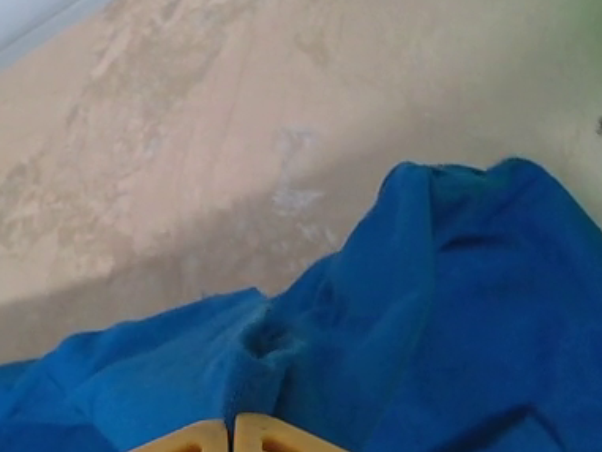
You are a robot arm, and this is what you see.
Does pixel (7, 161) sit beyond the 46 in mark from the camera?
no
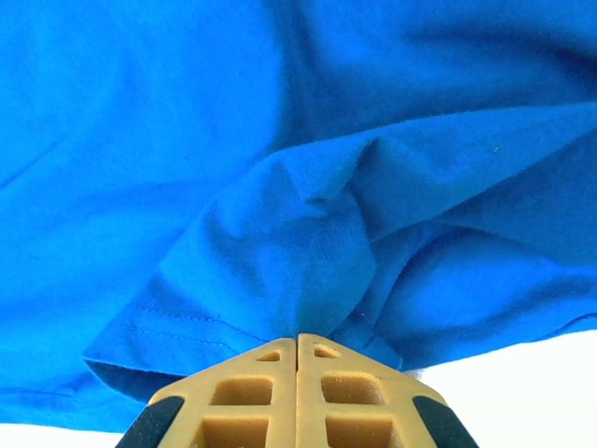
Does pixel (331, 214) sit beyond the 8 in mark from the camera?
no
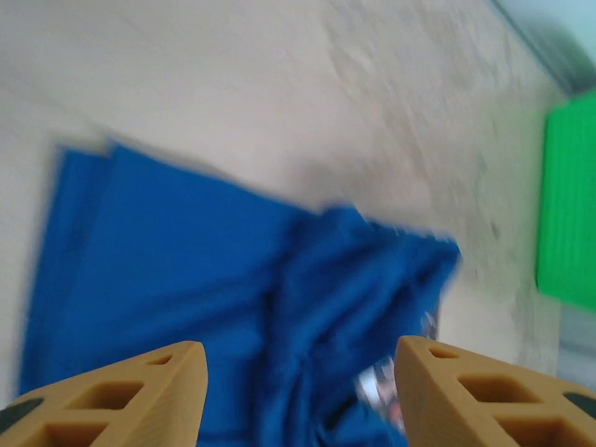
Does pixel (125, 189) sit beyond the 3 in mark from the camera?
yes
